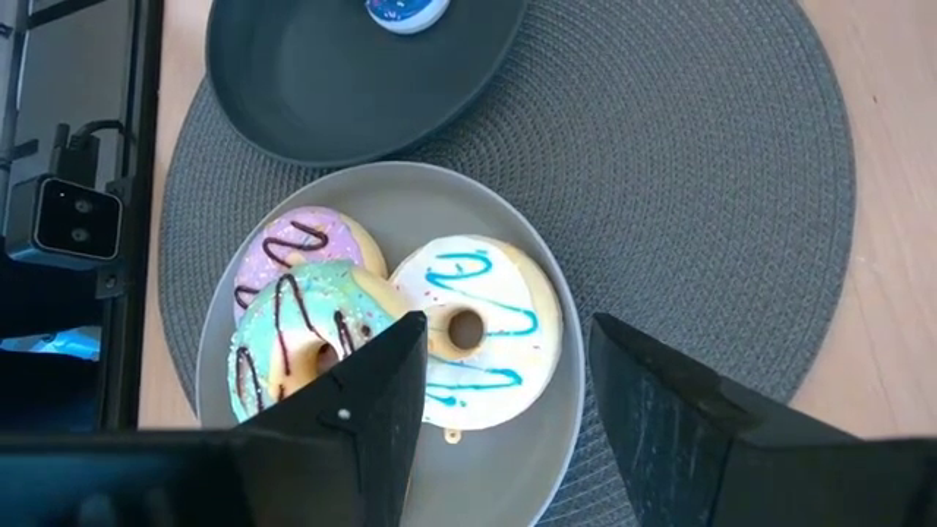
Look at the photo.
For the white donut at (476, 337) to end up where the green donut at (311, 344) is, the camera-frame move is 6.5 cm left, 0.1 cm down and 1.6 cm back.
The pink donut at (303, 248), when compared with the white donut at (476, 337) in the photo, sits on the left.
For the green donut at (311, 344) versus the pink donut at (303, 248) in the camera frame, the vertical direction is down.
